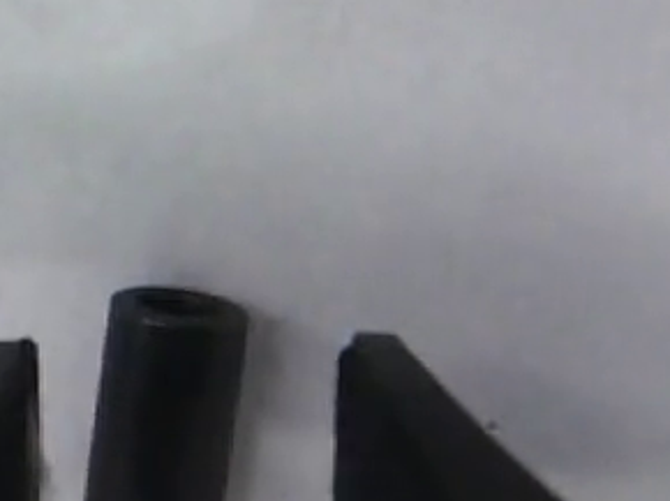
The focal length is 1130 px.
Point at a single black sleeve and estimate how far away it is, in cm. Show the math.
Pixel: (162, 444)
Edge pixels: (94, 433), (231, 452)
Apparent size = √((231 − 94)² + (452 − 433)²) = 138 px
Real size ≈ 1.8 cm
Distance from the camera = focal length × real size ÷ apparent size = 1130 × 1.8 ÷ 138 = 14.7 cm
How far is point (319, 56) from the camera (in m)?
0.152
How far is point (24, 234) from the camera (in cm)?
15.6
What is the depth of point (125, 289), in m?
0.151
